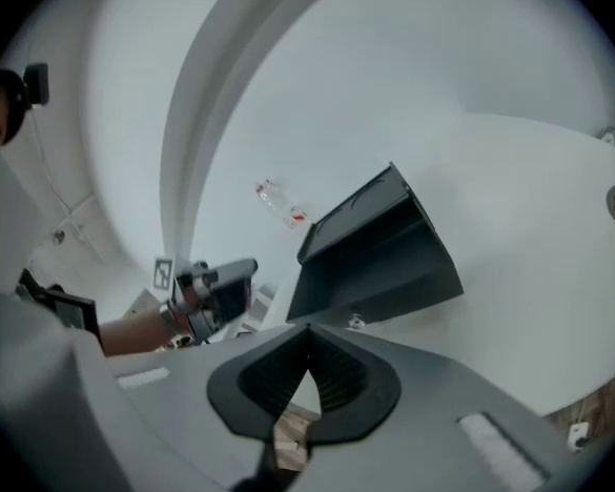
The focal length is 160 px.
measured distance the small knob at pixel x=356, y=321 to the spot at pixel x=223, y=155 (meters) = 0.739
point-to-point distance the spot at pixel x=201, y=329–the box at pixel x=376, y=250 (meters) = 0.322
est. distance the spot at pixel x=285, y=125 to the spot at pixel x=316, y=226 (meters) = 0.365
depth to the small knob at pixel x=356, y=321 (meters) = 0.173
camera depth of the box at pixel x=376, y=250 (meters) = 0.270
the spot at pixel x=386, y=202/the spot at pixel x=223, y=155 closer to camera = spot at pixel x=386, y=202
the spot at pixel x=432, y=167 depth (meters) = 0.275
